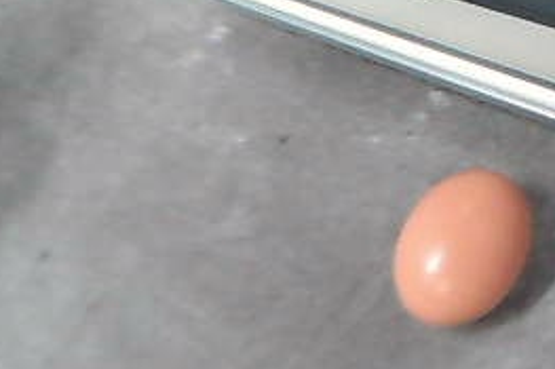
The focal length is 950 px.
- the egg seen at x=463, y=245 - width (meters): 0.04
